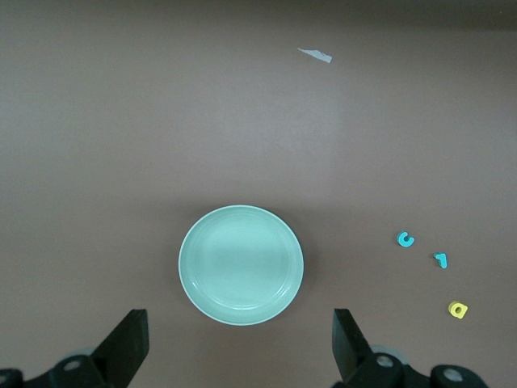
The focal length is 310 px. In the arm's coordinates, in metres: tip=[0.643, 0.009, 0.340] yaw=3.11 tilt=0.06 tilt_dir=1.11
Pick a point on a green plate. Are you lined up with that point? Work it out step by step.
Green plate: pixel (241, 263)
Going straight down, the gripper lands at: (259, 207)
Offset right in the image ≈ -0.034 m
Offset up in the image ≈ -0.097 m
Image right, in the arm's axes = (cos(yaw), sin(yaw)) = (cos(3.11), sin(3.11)) = (-1.000, 0.032)
Image up, in the arm's axes = (-sin(yaw), cos(yaw)) = (-0.032, -1.000)
Move = offset right × image right + offset up × image up = -0.034 × (-1.000, 0.032) + (-0.097) × (-0.032, -1.000) = (0.037, 0.096) m
Target = tip + move = (0.643, 0.009) + (0.037, 0.096) = (0.680, 0.105) m
Length of the move = √(0.037² + 0.096²) = 0.103 m
Lined up (within 0.02 m)? 0.103 ≥ 0.02, so no
